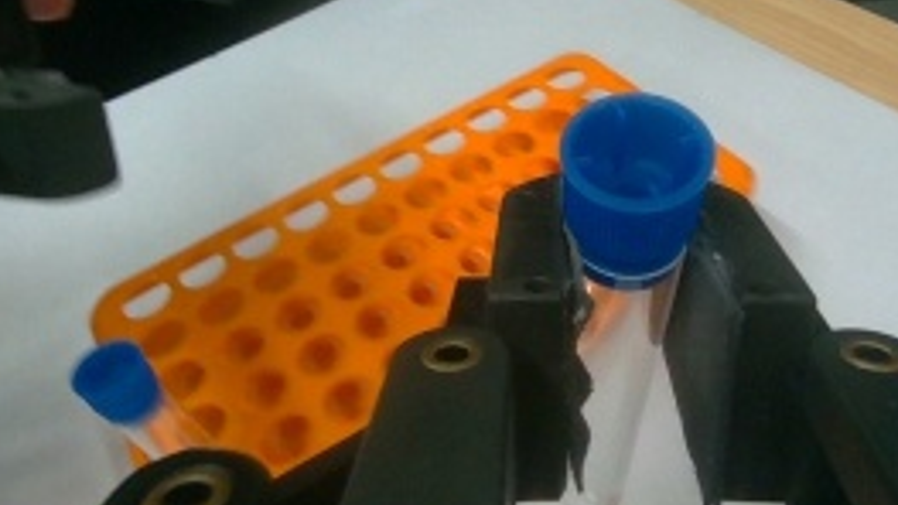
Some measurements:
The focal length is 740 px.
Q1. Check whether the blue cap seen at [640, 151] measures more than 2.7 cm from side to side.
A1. no

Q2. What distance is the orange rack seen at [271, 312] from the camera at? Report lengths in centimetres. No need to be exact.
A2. 27

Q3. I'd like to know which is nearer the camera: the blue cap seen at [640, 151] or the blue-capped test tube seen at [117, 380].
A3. blue cap

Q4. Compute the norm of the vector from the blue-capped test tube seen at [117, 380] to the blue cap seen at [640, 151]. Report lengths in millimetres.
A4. 160

